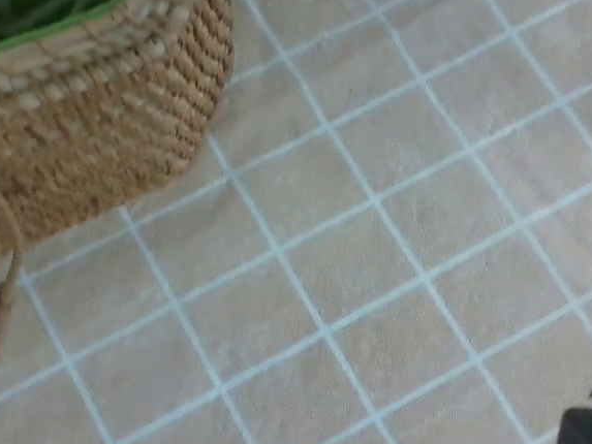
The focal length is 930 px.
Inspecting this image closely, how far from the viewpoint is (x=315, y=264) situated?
383 mm

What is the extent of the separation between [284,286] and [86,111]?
4.83 inches

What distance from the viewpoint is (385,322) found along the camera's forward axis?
1.237 ft

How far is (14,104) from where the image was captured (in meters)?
0.278

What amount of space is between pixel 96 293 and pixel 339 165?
0.378ft

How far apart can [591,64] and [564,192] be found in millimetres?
64

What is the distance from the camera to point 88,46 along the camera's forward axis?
0.920 feet

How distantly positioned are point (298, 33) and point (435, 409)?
0.575 feet

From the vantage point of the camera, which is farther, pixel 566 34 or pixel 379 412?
pixel 566 34

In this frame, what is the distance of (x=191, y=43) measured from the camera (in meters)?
0.310

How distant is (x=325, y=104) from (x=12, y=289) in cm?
15.5

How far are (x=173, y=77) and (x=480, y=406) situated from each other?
0.176m

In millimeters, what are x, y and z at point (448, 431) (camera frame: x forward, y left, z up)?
(364, -59, -81)

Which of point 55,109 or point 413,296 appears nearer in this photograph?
point 55,109

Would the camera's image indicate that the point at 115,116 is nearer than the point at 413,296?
Yes

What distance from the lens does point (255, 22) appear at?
42.1 centimetres

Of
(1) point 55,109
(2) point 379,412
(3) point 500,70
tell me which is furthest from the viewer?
(3) point 500,70

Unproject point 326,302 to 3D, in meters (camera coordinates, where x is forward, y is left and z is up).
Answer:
(0.378, -0.013, -0.033)

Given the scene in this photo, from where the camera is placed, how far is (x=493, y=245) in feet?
1.283

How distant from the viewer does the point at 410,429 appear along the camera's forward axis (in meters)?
0.363

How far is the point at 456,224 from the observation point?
0.393 metres

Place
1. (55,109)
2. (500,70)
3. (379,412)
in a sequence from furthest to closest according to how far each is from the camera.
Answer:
(500,70)
(379,412)
(55,109)

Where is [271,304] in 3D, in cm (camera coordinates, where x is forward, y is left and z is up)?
(37.7, 1.0, -3.3)
